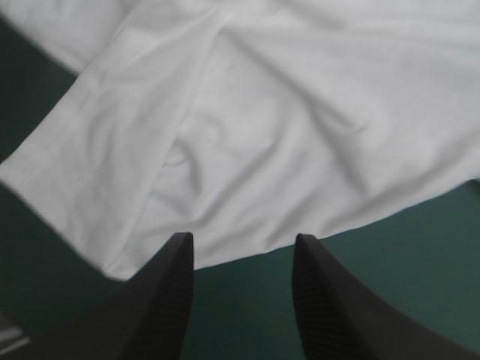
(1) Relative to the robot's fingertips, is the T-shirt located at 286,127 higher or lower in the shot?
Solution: In the shot, the T-shirt located at 286,127 appears higher than the robot's fingertips.
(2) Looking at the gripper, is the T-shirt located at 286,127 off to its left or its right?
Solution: Pretty sure it's right.
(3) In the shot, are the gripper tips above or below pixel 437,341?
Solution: The gripper tips appear above pixel 437,341 in the shot.
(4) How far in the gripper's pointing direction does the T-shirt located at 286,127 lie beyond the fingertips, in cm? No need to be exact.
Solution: Looks like 16 cm.
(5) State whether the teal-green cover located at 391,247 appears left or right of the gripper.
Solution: Easy: right.
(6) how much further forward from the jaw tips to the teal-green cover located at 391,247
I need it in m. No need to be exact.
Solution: 0.13 m or so.
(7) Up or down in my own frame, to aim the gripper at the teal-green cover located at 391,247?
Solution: It's down.
